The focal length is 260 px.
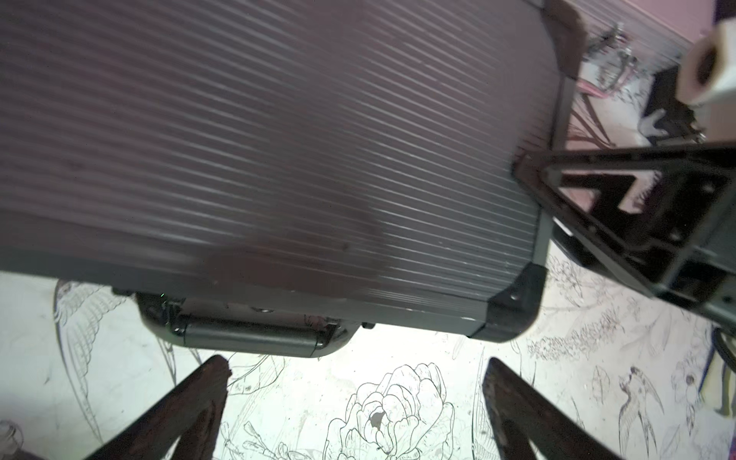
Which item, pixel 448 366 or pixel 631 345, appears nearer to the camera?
pixel 448 366

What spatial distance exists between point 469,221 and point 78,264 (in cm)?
17.6

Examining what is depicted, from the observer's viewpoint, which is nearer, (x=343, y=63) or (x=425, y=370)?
(x=343, y=63)

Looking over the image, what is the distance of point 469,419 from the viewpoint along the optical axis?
10.52 inches

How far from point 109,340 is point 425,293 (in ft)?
0.700

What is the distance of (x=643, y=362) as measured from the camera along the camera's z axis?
35.5 cm

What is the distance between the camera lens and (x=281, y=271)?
0.387 ft

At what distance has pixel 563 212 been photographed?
13.7 centimetres

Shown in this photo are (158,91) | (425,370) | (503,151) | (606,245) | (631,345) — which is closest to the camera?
(158,91)

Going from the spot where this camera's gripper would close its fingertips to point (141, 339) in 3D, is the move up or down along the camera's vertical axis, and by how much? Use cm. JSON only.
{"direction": "down", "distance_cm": 2.5}

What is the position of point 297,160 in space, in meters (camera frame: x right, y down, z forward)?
(-0.027, -0.028, 0.119)

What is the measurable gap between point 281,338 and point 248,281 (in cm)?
8.5

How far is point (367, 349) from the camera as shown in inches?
9.17

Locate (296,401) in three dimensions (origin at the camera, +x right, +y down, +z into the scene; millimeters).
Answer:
(-49, 137, 215)

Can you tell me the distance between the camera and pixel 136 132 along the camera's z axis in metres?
0.102

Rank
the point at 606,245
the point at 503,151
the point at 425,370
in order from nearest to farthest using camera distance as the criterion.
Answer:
the point at 606,245 → the point at 503,151 → the point at 425,370

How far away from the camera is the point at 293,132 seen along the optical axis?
0.118m

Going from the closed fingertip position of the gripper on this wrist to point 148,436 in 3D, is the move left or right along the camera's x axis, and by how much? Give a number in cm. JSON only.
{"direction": "left", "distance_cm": 5.0}

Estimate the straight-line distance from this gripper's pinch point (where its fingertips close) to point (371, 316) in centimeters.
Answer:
3.8

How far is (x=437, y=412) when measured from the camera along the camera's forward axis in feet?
0.838

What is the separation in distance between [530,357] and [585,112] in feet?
0.920

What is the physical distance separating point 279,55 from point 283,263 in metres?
0.088

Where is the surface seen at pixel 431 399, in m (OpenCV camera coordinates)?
(0.074, 0.160, 0.252)

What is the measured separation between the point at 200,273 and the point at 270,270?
0.028 meters

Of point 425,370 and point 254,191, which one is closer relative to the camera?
point 254,191

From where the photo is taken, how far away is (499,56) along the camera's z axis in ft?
0.482

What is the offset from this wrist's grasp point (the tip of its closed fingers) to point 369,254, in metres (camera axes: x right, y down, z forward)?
(0.007, -0.037, 0.034)
